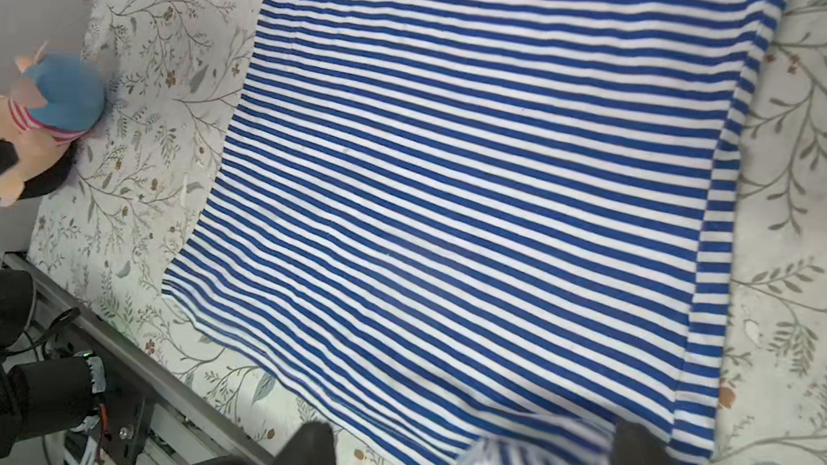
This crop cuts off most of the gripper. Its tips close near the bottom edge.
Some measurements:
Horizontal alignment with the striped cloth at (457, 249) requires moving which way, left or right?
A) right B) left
B) left
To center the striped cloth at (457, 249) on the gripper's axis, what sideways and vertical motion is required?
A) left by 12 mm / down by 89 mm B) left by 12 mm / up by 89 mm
A) left by 12 mm / down by 89 mm
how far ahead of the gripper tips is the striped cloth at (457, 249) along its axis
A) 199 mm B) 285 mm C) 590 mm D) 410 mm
A) 199 mm
